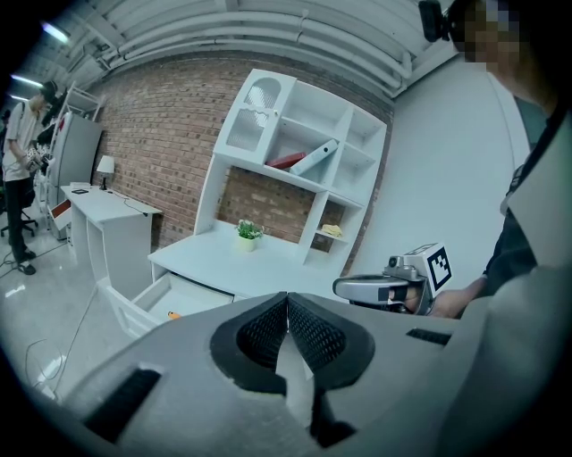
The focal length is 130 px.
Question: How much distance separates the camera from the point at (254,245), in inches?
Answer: 33.4 in

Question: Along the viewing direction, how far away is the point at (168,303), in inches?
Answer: 17.1 in

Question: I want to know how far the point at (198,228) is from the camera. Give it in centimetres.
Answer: 77.6 cm

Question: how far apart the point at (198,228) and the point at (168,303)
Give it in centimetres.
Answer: 47.1 cm

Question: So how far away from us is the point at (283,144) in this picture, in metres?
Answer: 0.905 m

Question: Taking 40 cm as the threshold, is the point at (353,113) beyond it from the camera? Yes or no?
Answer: Yes

